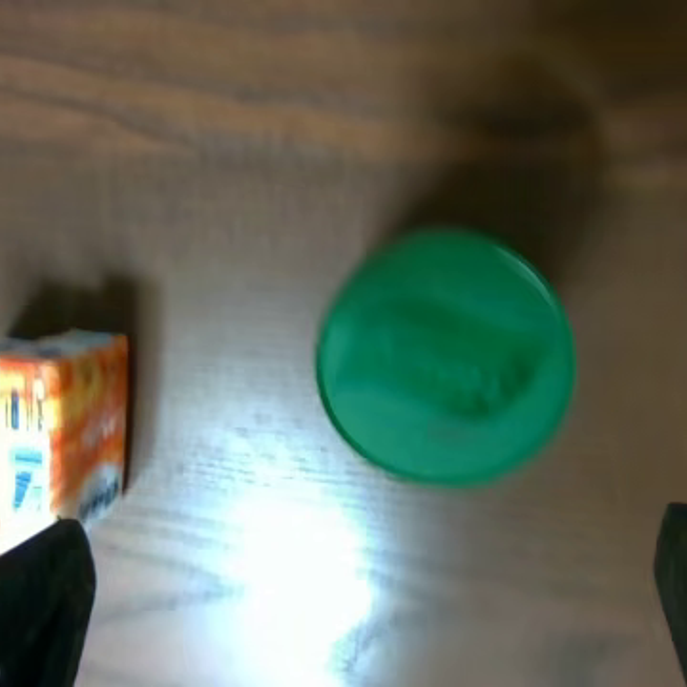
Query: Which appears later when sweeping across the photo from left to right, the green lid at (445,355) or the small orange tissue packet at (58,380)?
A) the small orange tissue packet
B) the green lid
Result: B)
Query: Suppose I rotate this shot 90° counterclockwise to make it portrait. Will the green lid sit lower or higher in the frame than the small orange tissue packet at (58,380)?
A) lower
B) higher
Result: B)
